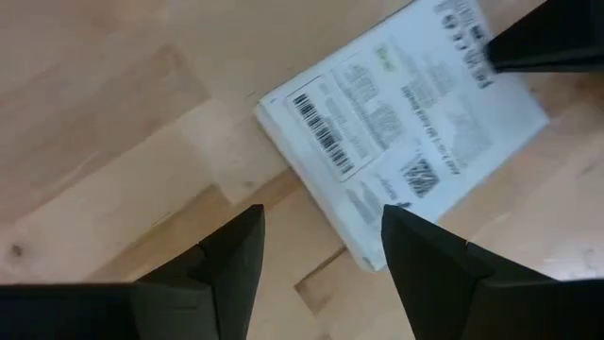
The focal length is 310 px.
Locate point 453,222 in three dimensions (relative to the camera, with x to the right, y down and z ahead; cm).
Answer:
(7.8, 2.8, 15.5)

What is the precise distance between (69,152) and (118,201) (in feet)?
0.086

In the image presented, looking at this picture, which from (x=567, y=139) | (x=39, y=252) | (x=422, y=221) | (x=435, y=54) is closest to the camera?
(x=422, y=221)

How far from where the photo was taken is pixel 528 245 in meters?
0.165

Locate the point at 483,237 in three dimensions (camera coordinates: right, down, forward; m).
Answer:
(0.095, 0.036, 0.159)

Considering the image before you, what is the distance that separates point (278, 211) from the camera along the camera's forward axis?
136 mm

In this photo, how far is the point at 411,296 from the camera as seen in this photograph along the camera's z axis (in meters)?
0.092

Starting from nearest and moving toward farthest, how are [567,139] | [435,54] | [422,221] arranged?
1. [422,221]
2. [435,54]
3. [567,139]

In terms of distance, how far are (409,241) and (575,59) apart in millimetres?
128

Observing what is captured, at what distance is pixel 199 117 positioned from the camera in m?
0.130

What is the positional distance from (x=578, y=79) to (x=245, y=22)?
192 millimetres

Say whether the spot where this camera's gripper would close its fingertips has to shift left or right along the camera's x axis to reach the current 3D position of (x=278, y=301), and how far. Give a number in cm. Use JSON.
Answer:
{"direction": "left", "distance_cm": 2.0}

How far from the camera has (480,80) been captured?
0.152 metres

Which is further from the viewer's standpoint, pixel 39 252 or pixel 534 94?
pixel 534 94

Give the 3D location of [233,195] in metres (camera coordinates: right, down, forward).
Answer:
(-0.028, 0.012, 0.132)

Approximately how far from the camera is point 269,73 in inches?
5.43

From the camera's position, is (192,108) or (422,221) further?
(192,108)

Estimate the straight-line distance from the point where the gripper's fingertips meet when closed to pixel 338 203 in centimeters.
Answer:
2.8

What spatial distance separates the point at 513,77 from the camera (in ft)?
0.519

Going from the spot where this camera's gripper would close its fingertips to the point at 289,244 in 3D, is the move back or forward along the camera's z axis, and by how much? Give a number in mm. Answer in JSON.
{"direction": "forward", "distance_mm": 27}

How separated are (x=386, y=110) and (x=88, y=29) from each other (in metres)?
0.130

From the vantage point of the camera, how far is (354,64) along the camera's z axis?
14.2 centimetres

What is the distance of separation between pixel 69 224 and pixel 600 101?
28.2cm

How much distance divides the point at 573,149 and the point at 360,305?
6.03 inches

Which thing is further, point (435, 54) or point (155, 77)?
point (435, 54)

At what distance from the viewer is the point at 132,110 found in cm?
12.4

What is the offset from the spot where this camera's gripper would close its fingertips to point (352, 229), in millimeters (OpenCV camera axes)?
(13, 9, 28)
